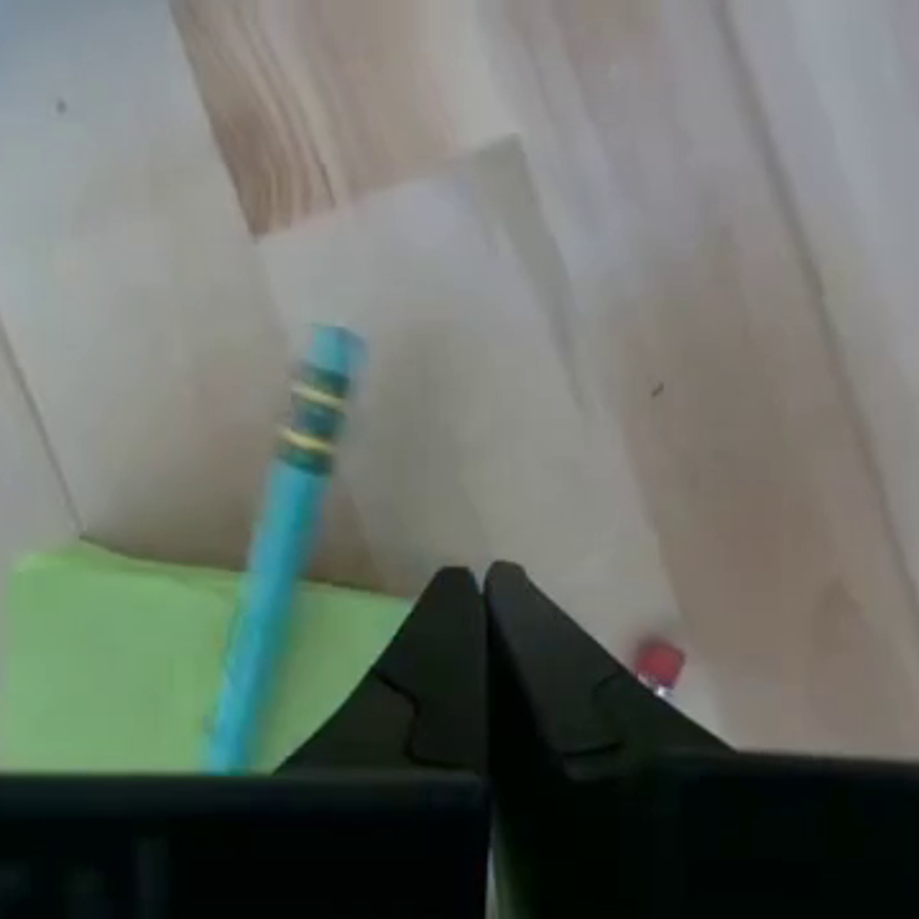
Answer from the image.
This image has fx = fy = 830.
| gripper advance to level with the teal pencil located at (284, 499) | 0.022 m |
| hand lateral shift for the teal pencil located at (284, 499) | 0.024 m left |
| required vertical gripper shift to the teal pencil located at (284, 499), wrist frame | 0.006 m up |
